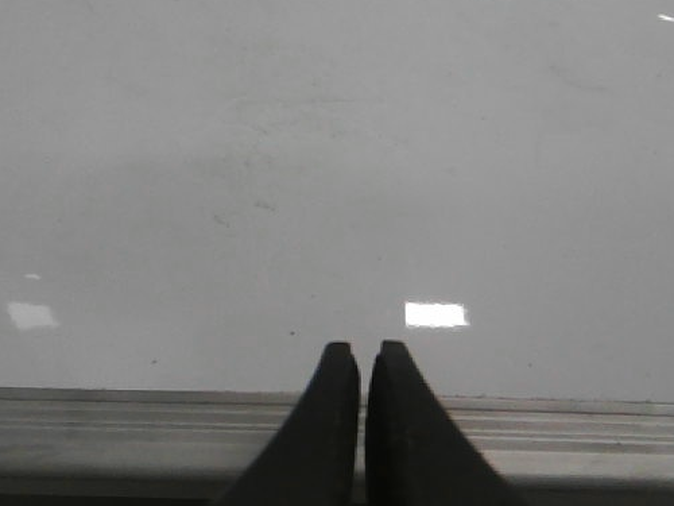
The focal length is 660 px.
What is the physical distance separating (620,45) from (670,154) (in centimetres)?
3.1

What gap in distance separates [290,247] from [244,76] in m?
0.047

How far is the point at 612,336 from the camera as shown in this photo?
0.558 ft

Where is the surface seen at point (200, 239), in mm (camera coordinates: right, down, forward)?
(-36, -4, 176)

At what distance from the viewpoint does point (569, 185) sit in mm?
170

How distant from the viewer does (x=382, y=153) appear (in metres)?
0.173

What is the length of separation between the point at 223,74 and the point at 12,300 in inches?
3.14

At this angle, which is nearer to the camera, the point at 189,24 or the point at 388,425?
the point at 388,425

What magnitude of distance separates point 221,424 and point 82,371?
0.039m

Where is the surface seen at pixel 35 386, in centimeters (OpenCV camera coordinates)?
(-7.7, 3.4, 18.0)

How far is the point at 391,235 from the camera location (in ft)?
0.568

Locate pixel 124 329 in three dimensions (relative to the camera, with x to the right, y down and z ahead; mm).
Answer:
(-55, 20, 177)

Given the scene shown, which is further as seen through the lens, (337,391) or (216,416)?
(216,416)

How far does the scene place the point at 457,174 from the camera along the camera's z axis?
17.2 centimetres

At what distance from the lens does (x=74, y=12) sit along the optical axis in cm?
17.9

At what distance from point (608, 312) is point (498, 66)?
0.070 meters

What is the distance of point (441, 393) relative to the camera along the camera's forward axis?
174 millimetres

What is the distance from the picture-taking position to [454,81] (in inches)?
6.76

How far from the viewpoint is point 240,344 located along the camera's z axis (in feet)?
0.575

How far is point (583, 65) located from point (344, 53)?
0.063m

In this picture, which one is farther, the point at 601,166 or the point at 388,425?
the point at 601,166
